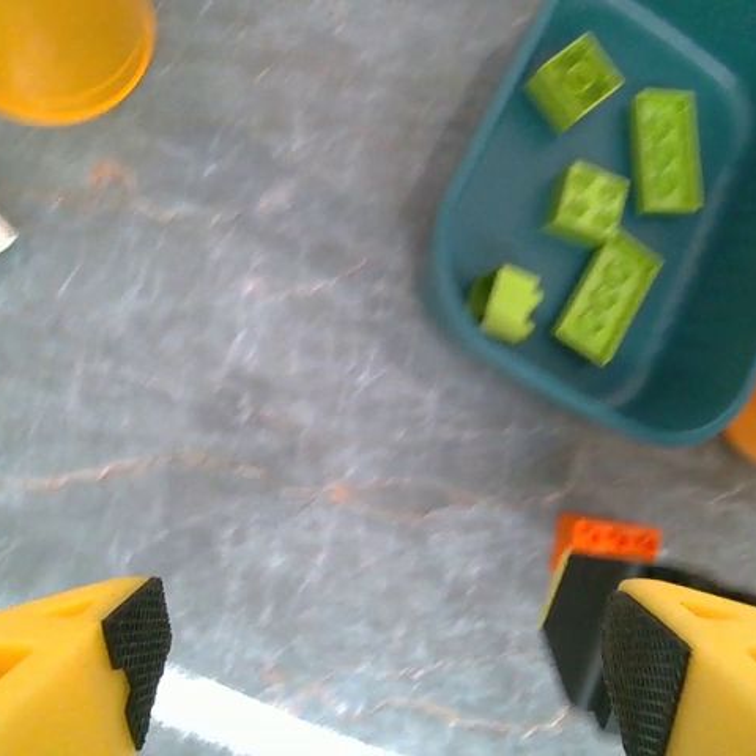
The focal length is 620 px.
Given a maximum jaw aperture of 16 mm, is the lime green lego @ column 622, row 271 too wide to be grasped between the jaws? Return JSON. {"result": true}
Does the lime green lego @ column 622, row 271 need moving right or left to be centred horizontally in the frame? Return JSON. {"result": "left"}
